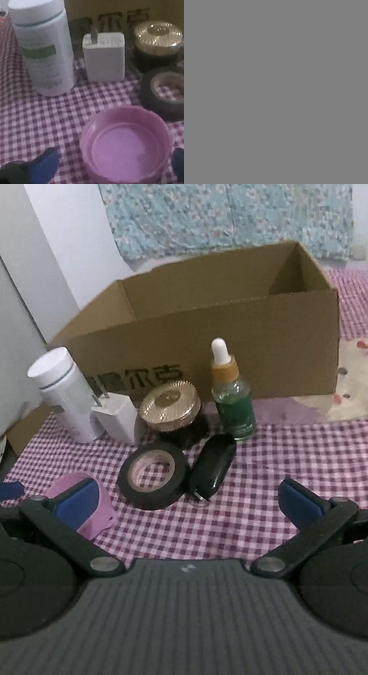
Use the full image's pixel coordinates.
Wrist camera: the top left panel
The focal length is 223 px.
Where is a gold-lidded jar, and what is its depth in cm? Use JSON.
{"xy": [157, 40], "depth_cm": 23.3}
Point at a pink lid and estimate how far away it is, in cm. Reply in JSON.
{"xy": [126, 146], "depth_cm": 18.3}
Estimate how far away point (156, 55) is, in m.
0.237
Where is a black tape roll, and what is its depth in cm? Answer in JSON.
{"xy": [172, 93], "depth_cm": 23.6}
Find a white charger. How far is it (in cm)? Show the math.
Pixel: (104, 56)
Edges: (103, 32), (103, 82)
Size in pixels = 82 - 32 = 50 px
Physical size: about 5.5 cm
Distance from the camera = focal length * physical size / size in pixels = 223 * 5.5 / 50 = 24.5 cm
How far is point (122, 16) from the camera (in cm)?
25.3
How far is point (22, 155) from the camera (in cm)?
18.5
